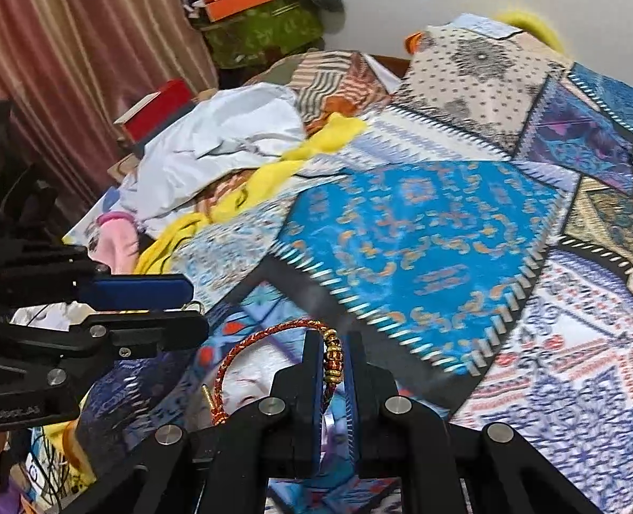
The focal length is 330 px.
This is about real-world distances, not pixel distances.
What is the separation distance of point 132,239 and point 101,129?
1.159 metres

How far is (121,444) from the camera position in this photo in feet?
0.709

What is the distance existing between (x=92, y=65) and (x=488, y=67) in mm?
1681

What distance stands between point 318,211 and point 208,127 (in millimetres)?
579

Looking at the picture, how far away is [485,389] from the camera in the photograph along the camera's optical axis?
0.185 m

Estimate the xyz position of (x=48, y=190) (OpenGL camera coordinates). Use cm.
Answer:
(-124.0, 31.0, -112.4)

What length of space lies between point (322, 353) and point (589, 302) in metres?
0.224

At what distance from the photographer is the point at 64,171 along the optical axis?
4.143 ft

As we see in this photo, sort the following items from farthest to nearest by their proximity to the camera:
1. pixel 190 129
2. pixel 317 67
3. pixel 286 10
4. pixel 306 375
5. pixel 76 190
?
pixel 76 190 → pixel 286 10 → pixel 317 67 → pixel 190 129 → pixel 306 375

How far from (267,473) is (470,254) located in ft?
0.761

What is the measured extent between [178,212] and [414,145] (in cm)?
48.9

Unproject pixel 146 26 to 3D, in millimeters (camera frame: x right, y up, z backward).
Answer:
(-875, 1174, -1200)

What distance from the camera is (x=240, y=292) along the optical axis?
0.290 meters

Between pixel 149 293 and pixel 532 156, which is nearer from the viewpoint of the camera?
pixel 149 293

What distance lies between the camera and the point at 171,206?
64.8cm

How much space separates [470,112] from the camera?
0.421 meters

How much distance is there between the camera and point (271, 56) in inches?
41.97

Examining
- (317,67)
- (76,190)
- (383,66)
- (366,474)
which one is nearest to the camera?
(366,474)

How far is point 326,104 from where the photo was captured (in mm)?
834

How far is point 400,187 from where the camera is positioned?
297 millimetres

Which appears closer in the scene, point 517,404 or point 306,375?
point 306,375

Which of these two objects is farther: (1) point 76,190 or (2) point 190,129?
(1) point 76,190

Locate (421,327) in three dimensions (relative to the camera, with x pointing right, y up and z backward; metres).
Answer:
(0.079, -0.053, -0.236)
